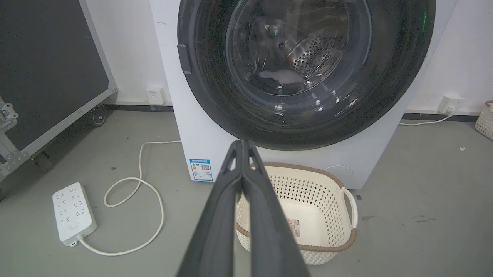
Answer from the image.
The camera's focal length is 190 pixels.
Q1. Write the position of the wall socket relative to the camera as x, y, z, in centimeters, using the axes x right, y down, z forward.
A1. (-53.7, -23.6, 111.2)

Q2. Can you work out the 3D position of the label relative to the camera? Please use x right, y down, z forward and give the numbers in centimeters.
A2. (-15.1, 10.7, 64.2)

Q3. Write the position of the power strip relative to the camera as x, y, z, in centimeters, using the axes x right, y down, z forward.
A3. (-53.5, 28.2, 56.9)

